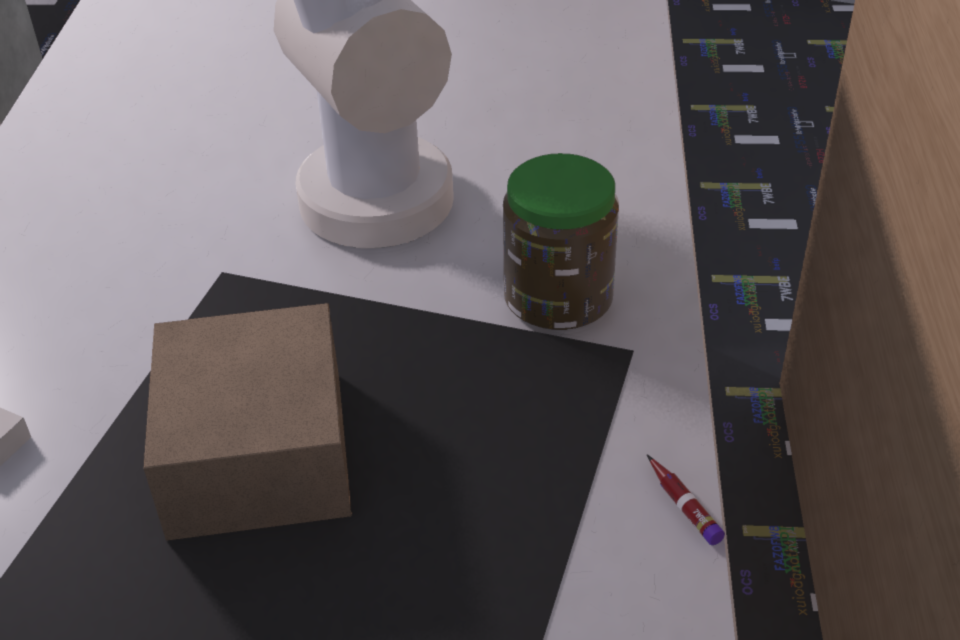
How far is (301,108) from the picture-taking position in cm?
124.0

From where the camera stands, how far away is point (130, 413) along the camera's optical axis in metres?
0.925

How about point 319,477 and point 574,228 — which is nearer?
point 319,477

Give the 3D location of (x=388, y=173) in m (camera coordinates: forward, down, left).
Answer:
(1.051, -0.126, 0.078)

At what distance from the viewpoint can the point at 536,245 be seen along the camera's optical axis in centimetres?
92.5

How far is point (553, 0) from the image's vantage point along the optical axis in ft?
4.588

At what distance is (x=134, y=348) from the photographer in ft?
3.216

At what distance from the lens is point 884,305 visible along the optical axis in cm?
133.1

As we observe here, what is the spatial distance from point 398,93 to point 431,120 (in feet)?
0.770

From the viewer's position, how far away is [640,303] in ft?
3.302

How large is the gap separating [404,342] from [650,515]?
251mm

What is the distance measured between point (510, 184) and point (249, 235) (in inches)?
10.82

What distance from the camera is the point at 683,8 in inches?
112.47

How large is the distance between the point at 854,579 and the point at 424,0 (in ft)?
2.746

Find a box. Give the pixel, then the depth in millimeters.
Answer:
[245,422], 811 millimeters

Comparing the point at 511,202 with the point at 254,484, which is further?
the point at 511,202

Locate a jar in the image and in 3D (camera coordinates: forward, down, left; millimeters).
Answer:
(560,241), at (917, -59, -60)

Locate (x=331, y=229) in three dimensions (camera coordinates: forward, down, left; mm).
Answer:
(1060, -78, 128)

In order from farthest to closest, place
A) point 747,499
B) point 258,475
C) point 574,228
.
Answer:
point 747,499
point 574,228
point 258,475
